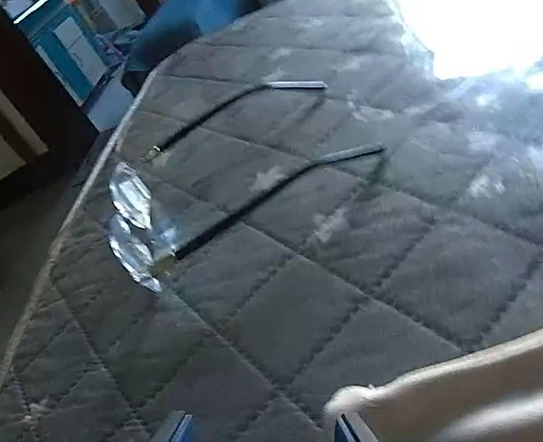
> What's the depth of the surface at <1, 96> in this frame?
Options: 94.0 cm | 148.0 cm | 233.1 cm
233.1 cm
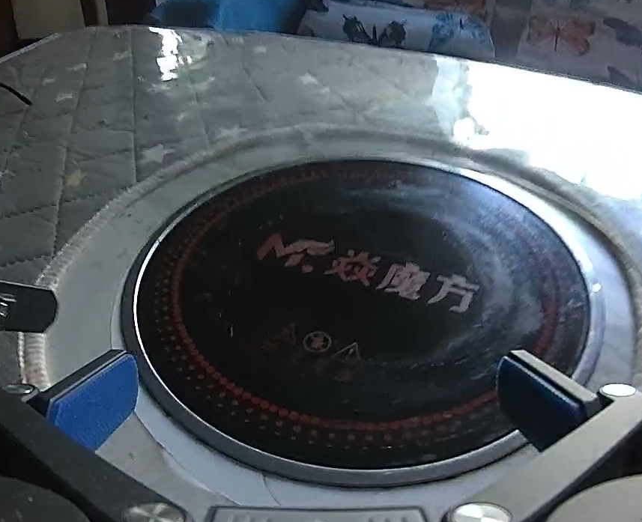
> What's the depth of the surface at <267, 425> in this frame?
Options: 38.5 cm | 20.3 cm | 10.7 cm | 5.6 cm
20.3 cm
